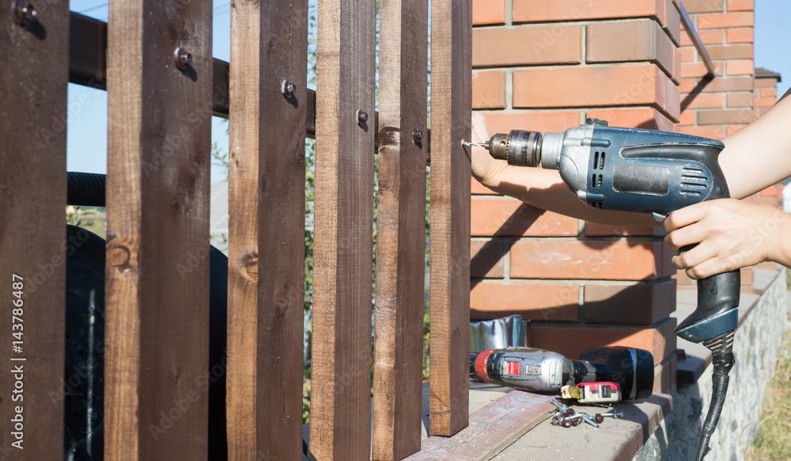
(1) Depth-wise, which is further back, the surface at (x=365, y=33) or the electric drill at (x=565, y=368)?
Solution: The electric drill at (x=565, y=368) is the farther one.
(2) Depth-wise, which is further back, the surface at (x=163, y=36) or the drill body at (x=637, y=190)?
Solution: The drill body at (x=637, y=190) is the farther one.
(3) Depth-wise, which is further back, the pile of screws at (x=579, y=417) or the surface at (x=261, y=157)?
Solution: The pile of screws at (x=579, y=417) is the farther one.
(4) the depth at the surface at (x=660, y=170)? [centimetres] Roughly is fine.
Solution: 88 cm from the camera.
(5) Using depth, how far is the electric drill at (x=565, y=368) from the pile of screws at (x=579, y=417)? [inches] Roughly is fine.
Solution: Looks like 3 in.
